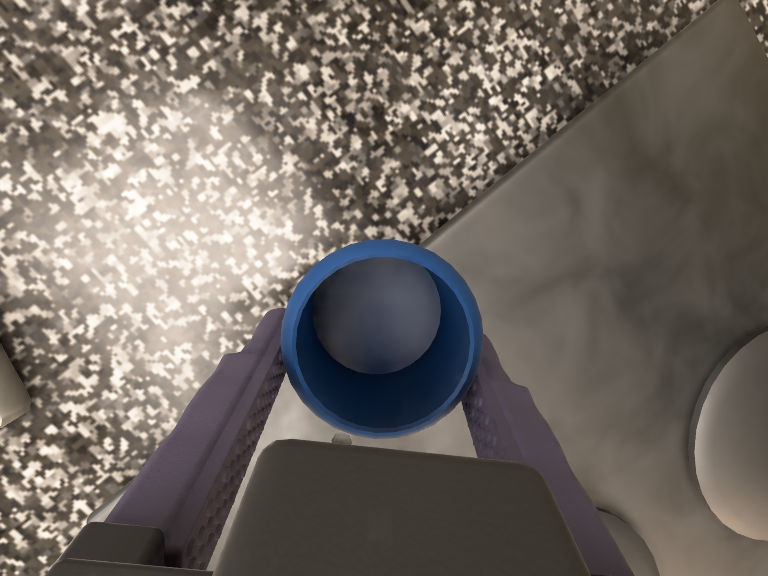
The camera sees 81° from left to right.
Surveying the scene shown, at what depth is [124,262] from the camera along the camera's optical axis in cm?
26.1

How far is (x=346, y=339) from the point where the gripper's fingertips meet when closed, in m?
0.027

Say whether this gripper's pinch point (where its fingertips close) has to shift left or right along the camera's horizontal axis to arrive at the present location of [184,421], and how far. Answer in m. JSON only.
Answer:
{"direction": "left", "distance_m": 0.041}

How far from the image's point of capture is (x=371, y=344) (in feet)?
0.629

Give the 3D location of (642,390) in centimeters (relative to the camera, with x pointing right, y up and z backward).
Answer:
(17.2, -6.8, -29.7)

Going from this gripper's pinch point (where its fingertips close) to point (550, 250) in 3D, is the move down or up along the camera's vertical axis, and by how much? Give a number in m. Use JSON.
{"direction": "up", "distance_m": 0.043}

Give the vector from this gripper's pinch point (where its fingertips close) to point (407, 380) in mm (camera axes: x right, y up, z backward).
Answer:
(12, -17, -8)

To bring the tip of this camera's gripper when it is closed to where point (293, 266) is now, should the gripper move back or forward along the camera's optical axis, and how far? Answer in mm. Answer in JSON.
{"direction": "forward", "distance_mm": 112}

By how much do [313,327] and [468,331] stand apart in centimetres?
7.3

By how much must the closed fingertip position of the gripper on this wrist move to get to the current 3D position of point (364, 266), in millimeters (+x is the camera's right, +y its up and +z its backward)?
(-5, 29, -21)

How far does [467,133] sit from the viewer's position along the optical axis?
0.290 m

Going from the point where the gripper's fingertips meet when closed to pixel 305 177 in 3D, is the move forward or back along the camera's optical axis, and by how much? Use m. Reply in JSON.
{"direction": "forward", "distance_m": 0.107}

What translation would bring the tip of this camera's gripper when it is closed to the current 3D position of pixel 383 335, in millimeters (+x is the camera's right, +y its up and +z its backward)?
(3, -1, -24)

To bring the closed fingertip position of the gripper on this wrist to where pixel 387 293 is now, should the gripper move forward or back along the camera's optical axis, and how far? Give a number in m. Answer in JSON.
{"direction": "forward", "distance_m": 0.022}

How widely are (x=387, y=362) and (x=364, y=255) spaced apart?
0.263ft

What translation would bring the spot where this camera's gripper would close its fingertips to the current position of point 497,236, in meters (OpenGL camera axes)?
(0.071, 0.050, -0.100)

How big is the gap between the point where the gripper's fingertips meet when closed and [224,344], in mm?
146

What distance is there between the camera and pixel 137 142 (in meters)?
0.256

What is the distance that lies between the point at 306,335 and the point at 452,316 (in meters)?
0.055

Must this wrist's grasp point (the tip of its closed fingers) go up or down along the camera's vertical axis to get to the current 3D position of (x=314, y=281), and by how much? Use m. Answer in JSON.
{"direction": "up", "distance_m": 0.021}
